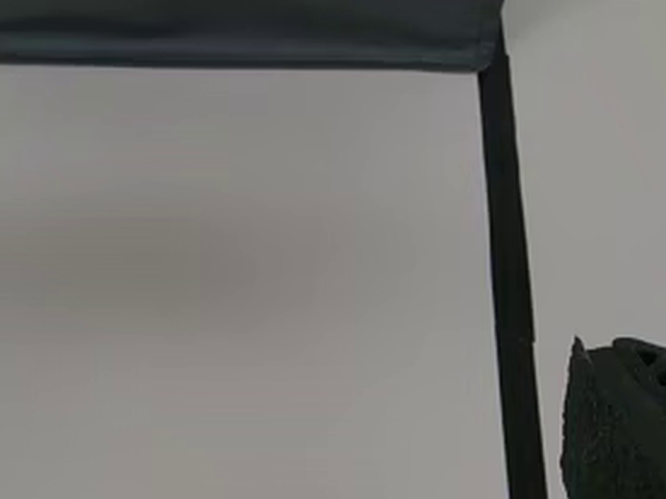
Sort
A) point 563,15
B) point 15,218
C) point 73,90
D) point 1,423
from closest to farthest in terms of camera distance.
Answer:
point 1,423
point 15,218
point 73,90
point 563,15

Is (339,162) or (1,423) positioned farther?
(339,162)

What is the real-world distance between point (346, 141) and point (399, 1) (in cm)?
7.9

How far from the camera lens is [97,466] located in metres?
0.435

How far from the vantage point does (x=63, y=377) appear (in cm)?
45.5

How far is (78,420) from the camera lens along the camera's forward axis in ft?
1.462

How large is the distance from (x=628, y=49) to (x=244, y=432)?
0.318m

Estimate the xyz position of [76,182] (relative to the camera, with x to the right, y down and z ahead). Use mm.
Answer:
(-138, -36, 508)

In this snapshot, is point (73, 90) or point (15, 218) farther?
point (73, 90)

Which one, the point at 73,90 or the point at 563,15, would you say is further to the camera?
the point at 563,15

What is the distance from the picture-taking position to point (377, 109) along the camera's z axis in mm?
537

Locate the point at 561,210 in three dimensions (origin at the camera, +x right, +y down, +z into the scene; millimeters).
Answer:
(121, -20, 510)

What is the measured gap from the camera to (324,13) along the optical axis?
520 millimetres

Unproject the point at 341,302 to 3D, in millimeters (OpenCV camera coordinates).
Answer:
(4, 27, 480)

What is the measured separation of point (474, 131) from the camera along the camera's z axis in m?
0.532

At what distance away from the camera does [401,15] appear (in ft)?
1.710

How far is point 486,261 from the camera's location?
1.620 ft

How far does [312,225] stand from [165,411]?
12.4cm

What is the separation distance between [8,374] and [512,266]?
259 mm

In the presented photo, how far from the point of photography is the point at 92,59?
0.541 metres

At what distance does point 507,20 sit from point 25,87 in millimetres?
282

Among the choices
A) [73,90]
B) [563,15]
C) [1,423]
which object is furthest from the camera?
[563,15]

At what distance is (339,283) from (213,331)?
0.068 metres
